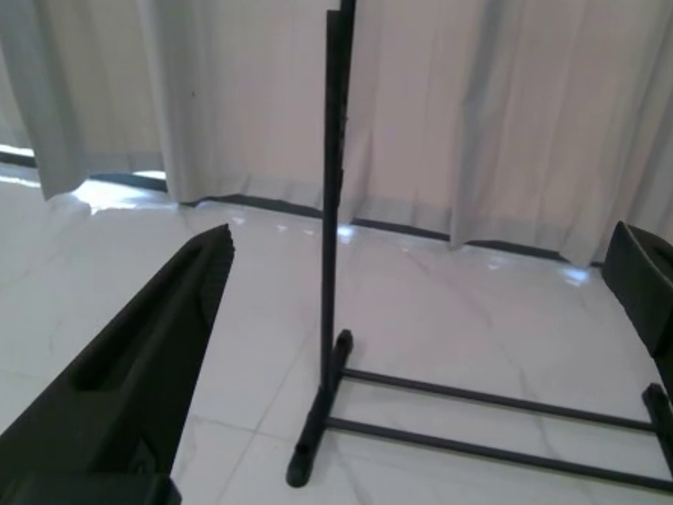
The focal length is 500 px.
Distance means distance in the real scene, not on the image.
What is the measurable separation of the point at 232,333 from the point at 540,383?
28.99 inches

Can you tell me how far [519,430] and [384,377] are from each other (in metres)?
0.300

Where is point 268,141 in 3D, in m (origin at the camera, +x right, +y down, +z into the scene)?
(-0.224, -0.374, 1.676)

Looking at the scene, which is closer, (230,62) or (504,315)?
(504,315)

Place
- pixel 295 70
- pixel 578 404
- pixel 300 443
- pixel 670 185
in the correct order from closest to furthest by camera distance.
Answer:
pixel 300 443, pixel 578 404, pixel 670 185, pixel 295 70

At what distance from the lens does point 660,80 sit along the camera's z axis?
1.234m

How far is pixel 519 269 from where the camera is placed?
4.942ft

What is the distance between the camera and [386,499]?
0.837m

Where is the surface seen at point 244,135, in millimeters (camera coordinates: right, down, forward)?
(-306, -396, 1691)

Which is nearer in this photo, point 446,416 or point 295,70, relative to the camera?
point 446,416

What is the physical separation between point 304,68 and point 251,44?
0.178 metres

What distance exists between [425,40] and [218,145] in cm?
77.9

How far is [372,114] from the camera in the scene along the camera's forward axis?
5.063 ft

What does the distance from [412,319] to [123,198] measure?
112.4 centimetres

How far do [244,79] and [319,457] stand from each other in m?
1.180

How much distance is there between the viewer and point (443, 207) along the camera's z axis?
1.606 m

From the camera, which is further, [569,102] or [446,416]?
[569,102]

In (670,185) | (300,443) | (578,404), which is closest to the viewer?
(300,443)

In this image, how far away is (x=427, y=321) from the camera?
4.188 feet

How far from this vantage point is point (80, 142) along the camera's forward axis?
5.804 feet

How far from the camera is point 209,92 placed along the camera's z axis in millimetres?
1629

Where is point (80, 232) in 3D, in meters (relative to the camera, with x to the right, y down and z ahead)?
(-0.783, -0.063, 1.580)

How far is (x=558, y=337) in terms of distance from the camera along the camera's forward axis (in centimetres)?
123.1
